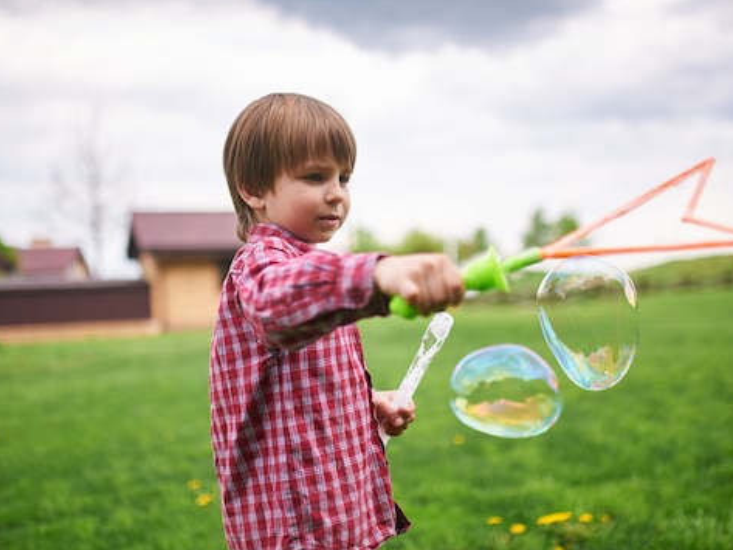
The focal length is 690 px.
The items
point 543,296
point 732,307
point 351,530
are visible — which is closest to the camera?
point 351,530

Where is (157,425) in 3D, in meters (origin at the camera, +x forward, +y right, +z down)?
(6.84, -2.08, 1.50)

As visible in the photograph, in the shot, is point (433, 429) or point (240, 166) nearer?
point (240, 166)

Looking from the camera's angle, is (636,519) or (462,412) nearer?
(462,412)

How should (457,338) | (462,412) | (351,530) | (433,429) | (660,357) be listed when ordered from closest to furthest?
(351,530) < (462,412) < (433,429) < (660,357) < (457,338)

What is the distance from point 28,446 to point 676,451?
5.49 m

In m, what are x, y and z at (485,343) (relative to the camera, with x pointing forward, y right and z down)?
(12.45, 2.17, 1.24)

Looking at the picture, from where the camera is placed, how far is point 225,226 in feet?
86.6

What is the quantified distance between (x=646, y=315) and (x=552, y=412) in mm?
15962

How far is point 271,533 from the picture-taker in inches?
63.1

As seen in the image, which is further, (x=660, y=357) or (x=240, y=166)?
(x=660, y=357)

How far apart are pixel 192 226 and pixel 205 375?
16.8m

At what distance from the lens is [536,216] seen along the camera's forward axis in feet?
206

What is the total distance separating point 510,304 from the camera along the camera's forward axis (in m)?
26.9

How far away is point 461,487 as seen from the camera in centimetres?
442

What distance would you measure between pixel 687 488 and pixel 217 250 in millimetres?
21486

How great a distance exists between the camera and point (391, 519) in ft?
5.94

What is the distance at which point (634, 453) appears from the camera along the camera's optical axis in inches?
194

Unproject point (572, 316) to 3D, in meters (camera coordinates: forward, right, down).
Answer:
(2.15, 0.65, 0.13)

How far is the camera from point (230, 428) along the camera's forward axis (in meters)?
1.64

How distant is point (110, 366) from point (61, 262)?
43366 mm

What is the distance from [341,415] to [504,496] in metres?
2.88

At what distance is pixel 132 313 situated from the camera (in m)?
22.6
